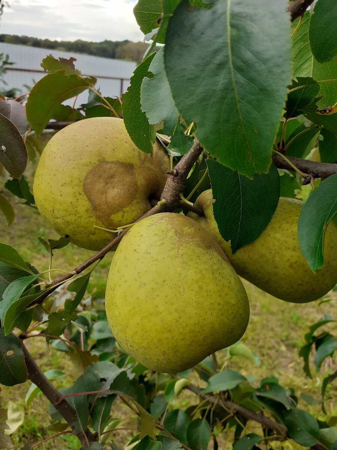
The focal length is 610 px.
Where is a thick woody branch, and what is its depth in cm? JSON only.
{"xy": [161, 207], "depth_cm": 35.6}
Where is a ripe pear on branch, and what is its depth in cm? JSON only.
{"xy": [173, 294], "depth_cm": 31.4}
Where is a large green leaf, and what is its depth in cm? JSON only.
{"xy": [135, 110], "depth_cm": 33.1}
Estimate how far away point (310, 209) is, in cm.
31.3
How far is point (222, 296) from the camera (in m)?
0.326
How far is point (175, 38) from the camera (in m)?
0.247
